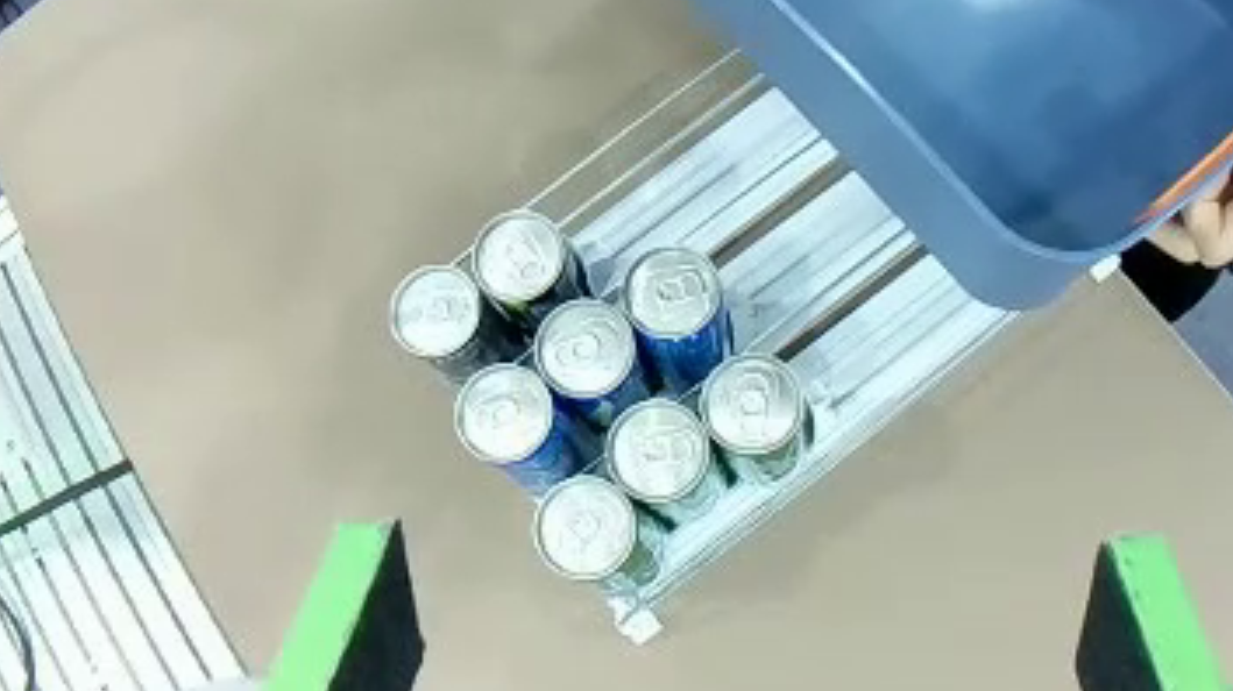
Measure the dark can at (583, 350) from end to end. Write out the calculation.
True size ≈ 5.9 cm
Edges: (553, 316), (630, 402)
Size in the image = sqrt((630 - 553)^2 + (402 - 316)^2) = 115 px
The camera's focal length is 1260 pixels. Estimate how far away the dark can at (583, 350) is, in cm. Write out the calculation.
Depth = focal length * true size / size in the image = 1260 * 5.9 / 115 = 64.6 cm
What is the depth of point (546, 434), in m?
0.623
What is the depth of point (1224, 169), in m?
0.477
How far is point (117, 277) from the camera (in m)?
0.830
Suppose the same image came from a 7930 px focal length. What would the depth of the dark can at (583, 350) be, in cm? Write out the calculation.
Depth = focal length * true size / size in the image = 7930 * 5.9 / 115 = 406.8 cm
